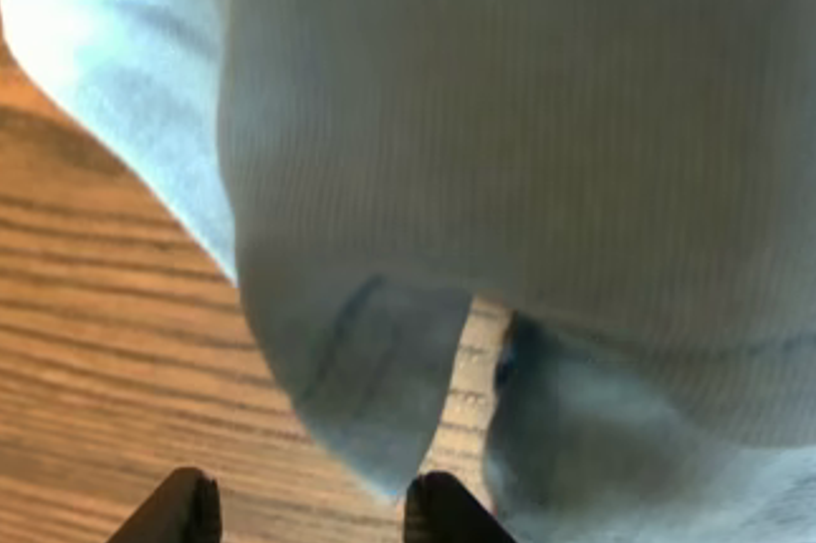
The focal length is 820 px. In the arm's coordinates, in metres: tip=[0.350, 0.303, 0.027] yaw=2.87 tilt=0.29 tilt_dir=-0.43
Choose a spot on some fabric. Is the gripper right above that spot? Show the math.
Fabric: at (622, 49)
Spot straight below the gripper: (354, 401)
Gap right in the picture ≈ 0.028 m
Gap up in the picture ≈ 0.050 m
Picture right, in the arm's axes = (cos(yaw), sin(yaw)) = (cos(2.87), sin(2.87)) = (-0.963, 0.268)
Picture up, in the arm's axes = (-sin(yaw), cos(yaw)) = (-0.268, -0.963)
Move = gap right × picture right + gap up × picture up = 0.028 × (-0.963, 0.268) + 0.050 × (-0.268, -0.963) = (-0.040, -0.041) m
Target = tip + move = (0.350, 0.303) + (-0.040, -0.041) = (0.310, 0.262) m
Distance to move = √((-0.040)² + (-0.041)²) = 0.057 m
Lined up (within 0.02 m)? 0.057 ≥ 0.02, so no
